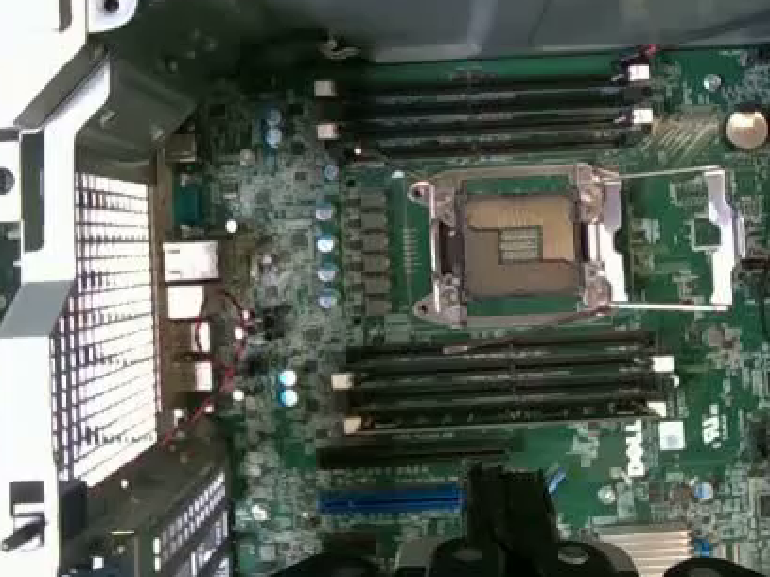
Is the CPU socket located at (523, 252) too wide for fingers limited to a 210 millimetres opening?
no
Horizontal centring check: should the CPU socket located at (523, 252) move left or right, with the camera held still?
left
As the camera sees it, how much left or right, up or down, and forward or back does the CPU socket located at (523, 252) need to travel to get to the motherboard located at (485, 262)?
left by 18 millimetres, down by 4 millimetres and back by 1 millimetre
